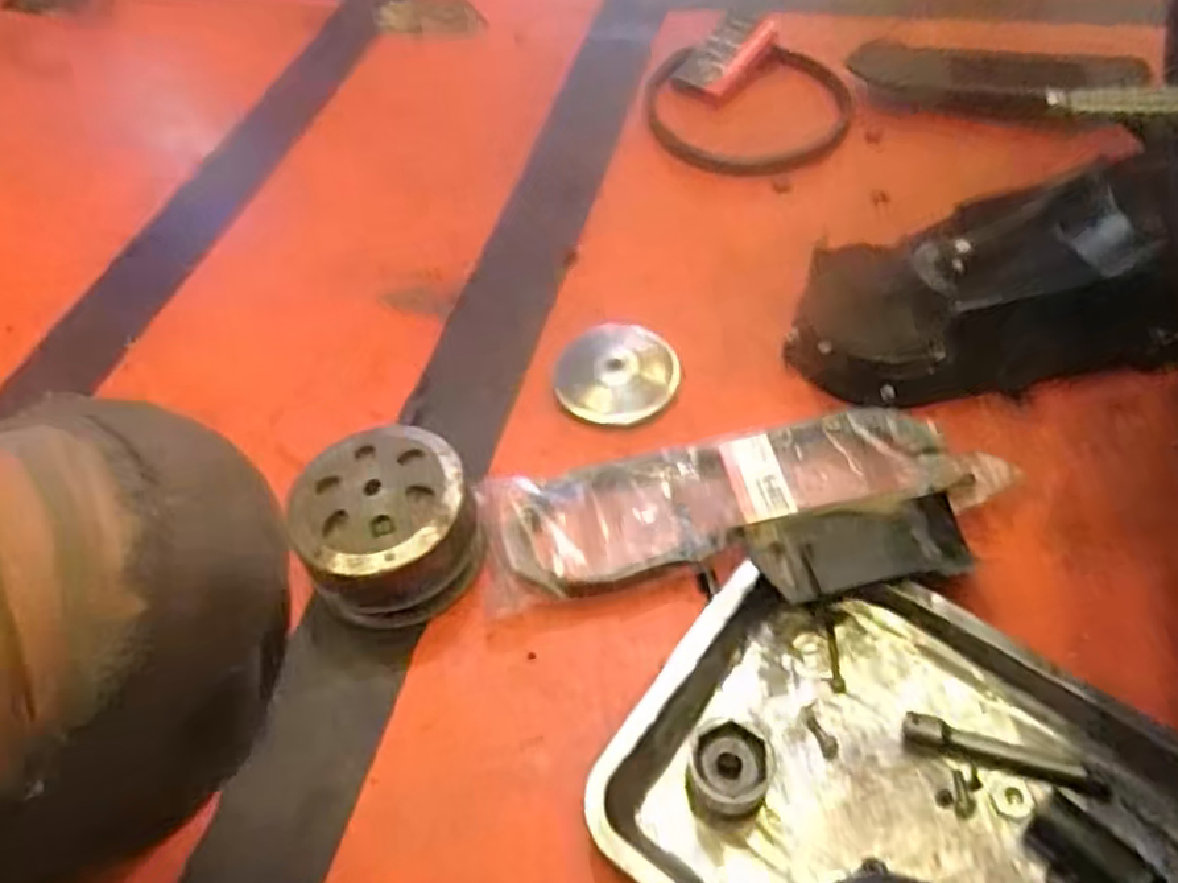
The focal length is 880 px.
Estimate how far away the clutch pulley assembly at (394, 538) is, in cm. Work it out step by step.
Edges: (385, 425), (385, 629)
True span ≈ 15.4 cm
Span in pixels = 629 − 425 = 204 px
Depth = focal length × true span / span in pixels = 880 × 15.4 / 204 = 66.4 cm
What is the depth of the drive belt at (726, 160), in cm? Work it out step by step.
Edges: (645, 114), (855, 109)
True span ≈ 25.3 cm
Span in pixels = √((855 − 645)² + (114 − 109)²) = 210 px
Depth = focal length × true span / span in pixels = 880 × 25.3 / 210 = 106.0 cm
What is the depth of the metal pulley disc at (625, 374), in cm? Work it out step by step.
Edges: (551, 375), (682, 374)
True span ≈ 11.8 cm
Span in pixels = √((682 − 551)² + (375 − 374)²) = 131 px
Depth = focal length × true span / span in pixels = 880 × 11.8 / 131 = 79.3 cm
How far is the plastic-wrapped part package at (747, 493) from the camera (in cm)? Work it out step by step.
Edges: (489, 564), (1005, 461)
True span ≈ 41.0 cm
Span in pixels = √((1005 − 489)² + (564 − 461)²) = 526 px
Depth = focal length × true span / span in pixels = 880 × 41.0 / 526 = 68.6 cm
